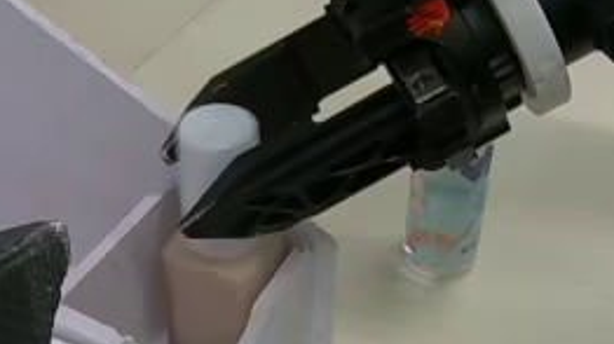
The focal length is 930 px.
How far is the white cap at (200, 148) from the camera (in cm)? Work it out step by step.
Actual span ≈ 1.8 cm
Edge pixels: (179, 127), (222, 170)
Span in the image = √((222 − 179)² + (170 − 127)²) = 61 px
Distance = focal length × actual span ÷ span in the image = 930 × 1.8 ÷ 61 = 27.4 cm
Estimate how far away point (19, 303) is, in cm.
8.7
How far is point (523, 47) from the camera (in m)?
0.249
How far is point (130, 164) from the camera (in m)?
0.335
